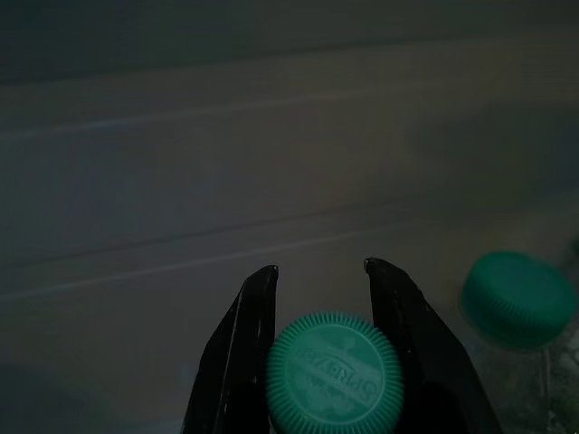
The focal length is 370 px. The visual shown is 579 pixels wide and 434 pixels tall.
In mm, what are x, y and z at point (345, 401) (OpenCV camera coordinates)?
(10, 34, 66)

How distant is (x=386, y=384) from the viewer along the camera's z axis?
0.224ft

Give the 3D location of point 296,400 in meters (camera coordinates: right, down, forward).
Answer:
(0.001, 0.034, 0.066)

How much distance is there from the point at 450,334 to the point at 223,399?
4.9 centimetres

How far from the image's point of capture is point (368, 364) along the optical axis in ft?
0.230

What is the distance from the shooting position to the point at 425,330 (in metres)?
0.074

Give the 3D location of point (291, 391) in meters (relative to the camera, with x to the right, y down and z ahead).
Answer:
(0.000, 0.033, 0.067)

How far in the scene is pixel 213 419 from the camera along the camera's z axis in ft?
0.199

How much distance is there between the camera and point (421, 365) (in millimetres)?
67

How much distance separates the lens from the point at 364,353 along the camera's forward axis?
0.072 m

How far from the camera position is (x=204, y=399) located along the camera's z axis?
6.3 centimetres

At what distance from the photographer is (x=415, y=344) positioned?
7.1 centimetres

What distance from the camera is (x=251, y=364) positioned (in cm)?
6.8
